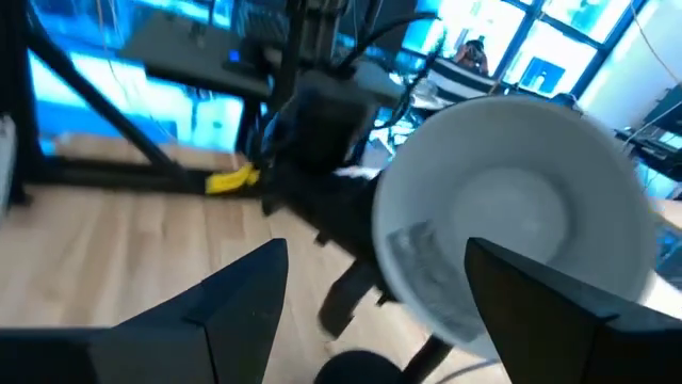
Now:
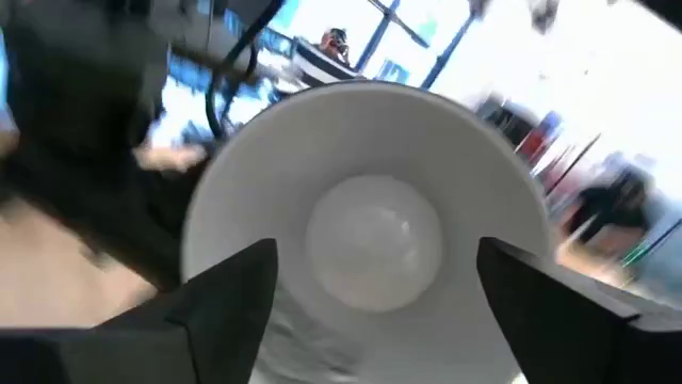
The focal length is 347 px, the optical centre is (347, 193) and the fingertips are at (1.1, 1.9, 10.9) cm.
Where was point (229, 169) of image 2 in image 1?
[399, 168]
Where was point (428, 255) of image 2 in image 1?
[554, 229]
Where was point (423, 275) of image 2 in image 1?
[549, 244]
